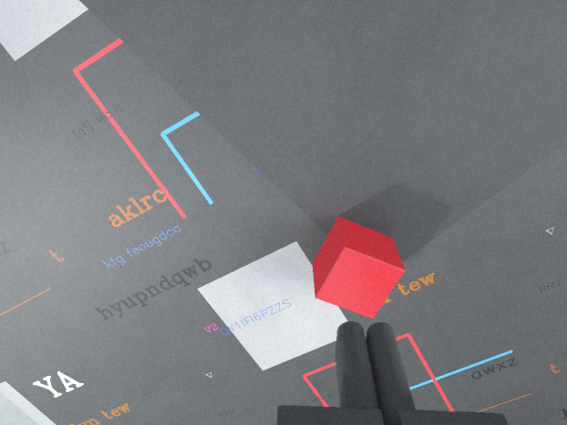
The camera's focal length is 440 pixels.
camera depth of the block located at (356,268) ... 21.4 centimeters
the spot at (283,58) camera depth ... 20.2 centimeters
proximity winner the spot at (561,206) vs the spot at (566,399) ... the spot at (561,206)
